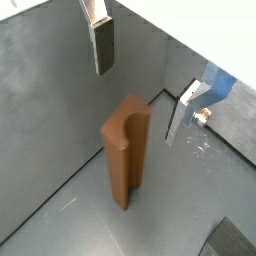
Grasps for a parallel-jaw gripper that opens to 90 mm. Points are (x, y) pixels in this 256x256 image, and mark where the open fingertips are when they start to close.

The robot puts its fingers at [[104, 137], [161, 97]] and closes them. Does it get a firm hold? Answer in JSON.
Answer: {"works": false, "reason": "finger_hits_object"}

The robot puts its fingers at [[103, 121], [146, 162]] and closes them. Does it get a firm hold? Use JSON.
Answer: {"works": true}

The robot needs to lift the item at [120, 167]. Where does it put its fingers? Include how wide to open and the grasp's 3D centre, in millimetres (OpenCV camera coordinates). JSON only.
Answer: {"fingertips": [[91, 165], [156, 118]], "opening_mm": 88, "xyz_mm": [2, 10, 180]}

